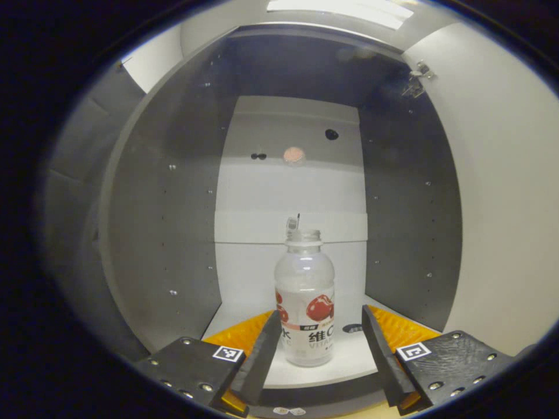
In this image, is the spot at pixel column 340, row 340 over 4in away from the camera? -> Yes
What depth would a depth sensor at the camera report for the spot at pixel column 329, row 225? -> 17.0in
Need depth of the spot at pixel column 219, row 142 from the camera. -> 15.5in
What depth would a depth sensor at the camera report for the spot at pixel column 301, row 212? -> 17.1in
